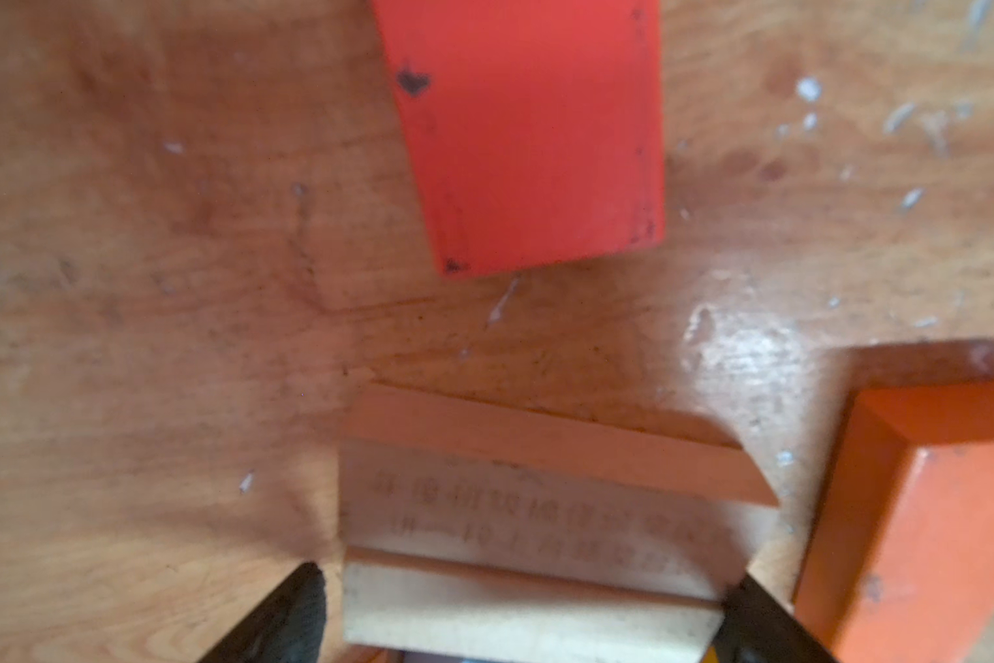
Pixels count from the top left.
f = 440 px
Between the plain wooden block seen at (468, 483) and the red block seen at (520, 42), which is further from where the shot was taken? plain wooden block
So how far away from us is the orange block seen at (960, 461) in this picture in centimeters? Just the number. 6.9
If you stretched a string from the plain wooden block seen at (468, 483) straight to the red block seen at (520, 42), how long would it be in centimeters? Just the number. 5.9
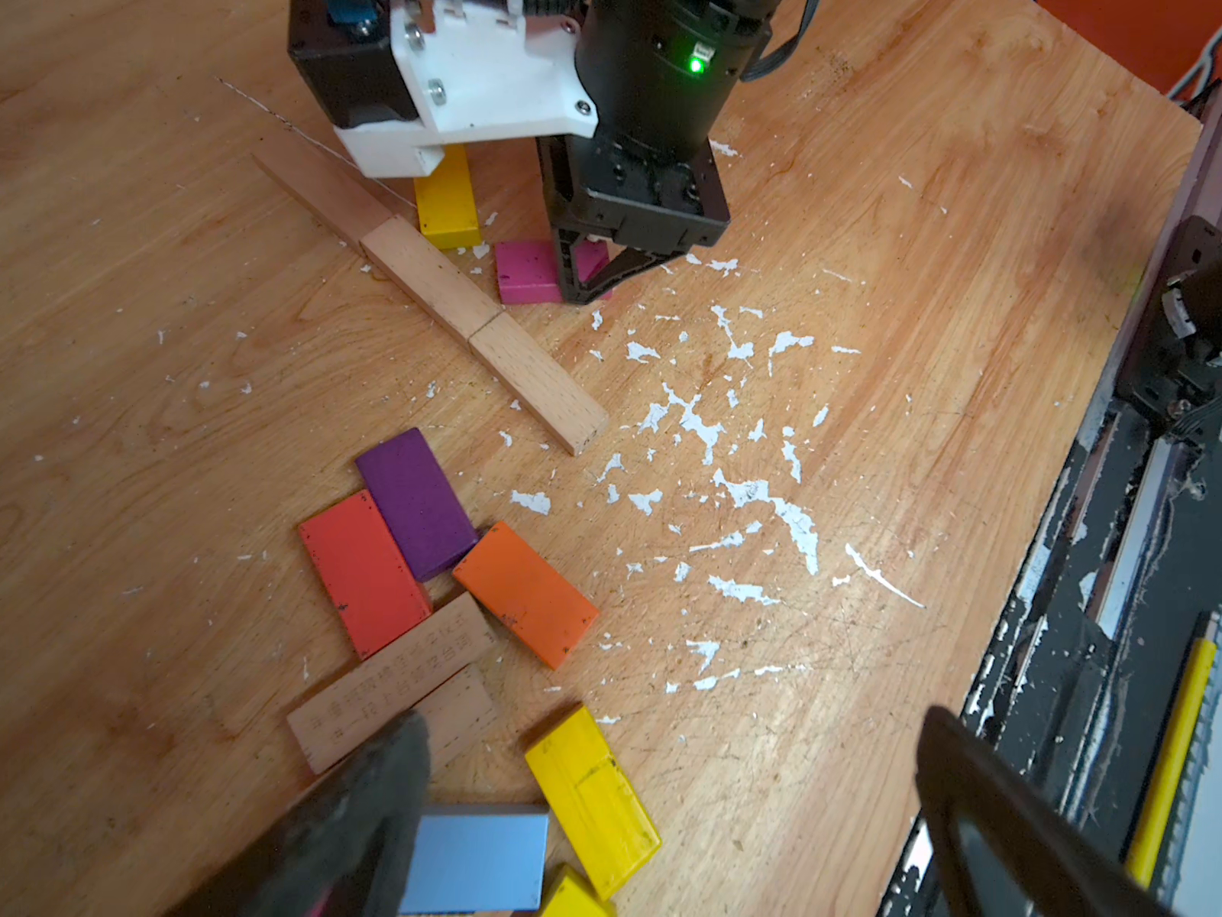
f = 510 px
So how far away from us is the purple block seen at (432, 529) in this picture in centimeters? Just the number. 22.7
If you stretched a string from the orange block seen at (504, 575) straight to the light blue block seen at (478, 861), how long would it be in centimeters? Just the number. 9.9
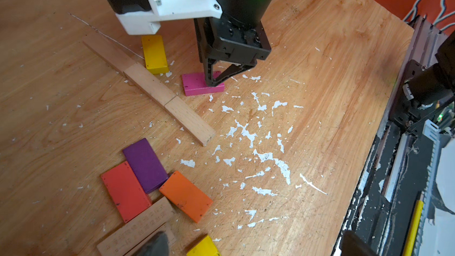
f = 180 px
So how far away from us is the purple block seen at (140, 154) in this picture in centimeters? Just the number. 22.9
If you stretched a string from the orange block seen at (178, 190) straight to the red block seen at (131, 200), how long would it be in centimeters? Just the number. 5.2
